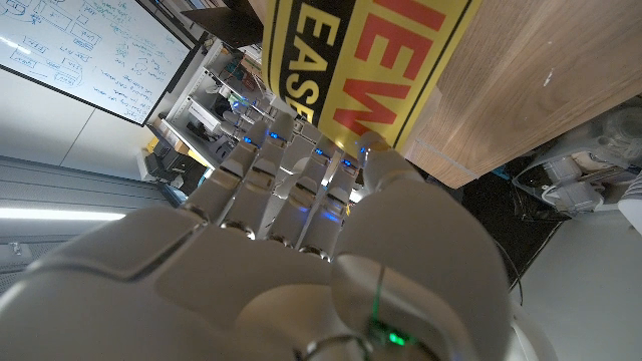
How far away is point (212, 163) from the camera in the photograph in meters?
2.017

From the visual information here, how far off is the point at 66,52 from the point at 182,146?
918mm

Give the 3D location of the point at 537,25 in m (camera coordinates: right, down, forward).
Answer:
(0.221, -0.149, 0.223)

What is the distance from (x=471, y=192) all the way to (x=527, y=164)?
0.396 meters

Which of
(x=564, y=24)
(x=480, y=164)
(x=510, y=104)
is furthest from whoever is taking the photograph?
(x=480, y=164)

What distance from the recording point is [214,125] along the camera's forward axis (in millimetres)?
2171

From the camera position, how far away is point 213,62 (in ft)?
7.165

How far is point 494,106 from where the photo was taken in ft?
1.140

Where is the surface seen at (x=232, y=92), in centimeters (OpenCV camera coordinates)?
(-80.1, -81.7, 210.8)

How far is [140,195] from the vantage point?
7.891 feet

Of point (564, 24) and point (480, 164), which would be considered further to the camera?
point (480, 164)

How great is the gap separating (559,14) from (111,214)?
2.452 m

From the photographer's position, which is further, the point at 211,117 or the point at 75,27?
the point at 211,117

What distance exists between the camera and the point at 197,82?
2203 mm

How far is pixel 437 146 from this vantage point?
582mm

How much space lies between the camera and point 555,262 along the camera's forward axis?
136.4 centimetres

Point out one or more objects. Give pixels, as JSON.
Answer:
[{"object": "sticker", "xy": [362, 60]}]

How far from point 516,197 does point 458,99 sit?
5.458ft
